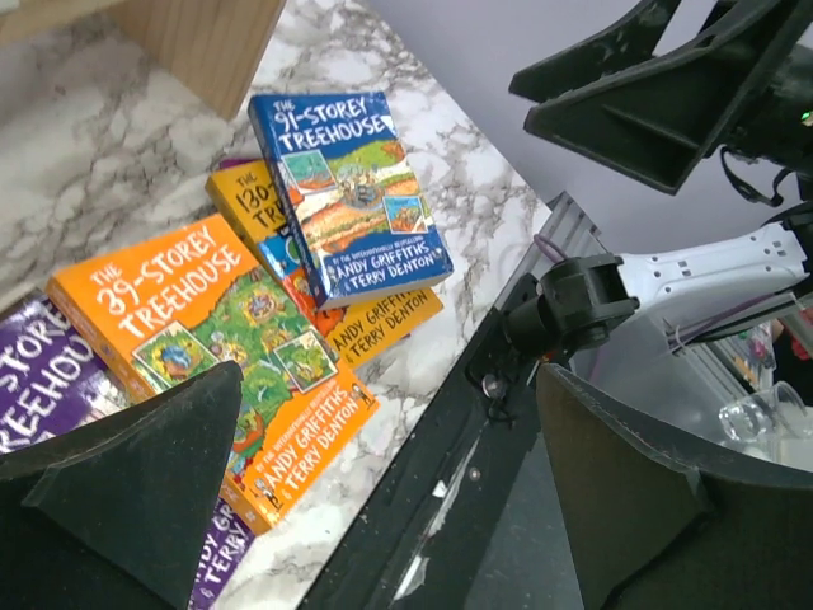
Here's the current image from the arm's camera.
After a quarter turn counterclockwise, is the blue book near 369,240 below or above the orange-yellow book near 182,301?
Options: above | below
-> above
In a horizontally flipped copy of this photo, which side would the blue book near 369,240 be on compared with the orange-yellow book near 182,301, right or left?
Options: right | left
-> left
